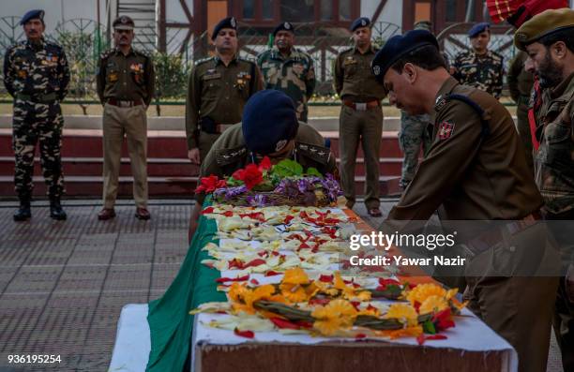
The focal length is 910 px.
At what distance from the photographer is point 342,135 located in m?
9.88

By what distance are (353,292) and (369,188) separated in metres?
6.99

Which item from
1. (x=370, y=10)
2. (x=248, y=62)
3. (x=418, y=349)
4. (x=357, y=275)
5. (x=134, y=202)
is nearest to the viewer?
(x=418, y=349)

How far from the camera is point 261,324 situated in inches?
102

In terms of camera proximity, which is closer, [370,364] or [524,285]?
[370,364]

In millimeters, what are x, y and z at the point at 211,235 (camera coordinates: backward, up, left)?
(-3973, -217, 330)

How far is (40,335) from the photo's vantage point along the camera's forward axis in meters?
5.47

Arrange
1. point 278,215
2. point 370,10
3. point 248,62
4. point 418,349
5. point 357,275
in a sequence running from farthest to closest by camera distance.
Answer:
point 370,10 > point 248,62 > point 278,215 > point 357,275 > point 418,349

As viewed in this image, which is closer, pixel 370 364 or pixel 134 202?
pixel 370 364

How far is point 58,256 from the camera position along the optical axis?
7.78 m

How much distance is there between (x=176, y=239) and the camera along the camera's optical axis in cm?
853

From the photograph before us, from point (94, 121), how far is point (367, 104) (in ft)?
14.4

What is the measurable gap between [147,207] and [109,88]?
1462 mm

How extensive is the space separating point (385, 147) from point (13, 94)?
4.70m

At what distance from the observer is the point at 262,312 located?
2.67m

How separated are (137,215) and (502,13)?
5.57m

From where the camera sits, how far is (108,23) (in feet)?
54.5

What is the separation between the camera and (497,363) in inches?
99.1

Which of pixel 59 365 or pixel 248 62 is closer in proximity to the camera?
pixel 59 365

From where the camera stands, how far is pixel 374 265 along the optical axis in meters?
3.33

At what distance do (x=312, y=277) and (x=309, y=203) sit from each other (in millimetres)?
1627

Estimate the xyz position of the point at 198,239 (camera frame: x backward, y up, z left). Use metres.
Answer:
(-4.21, -0.25, 0.41)

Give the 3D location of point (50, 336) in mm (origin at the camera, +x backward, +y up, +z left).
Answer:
(-5449, -905, 1420)
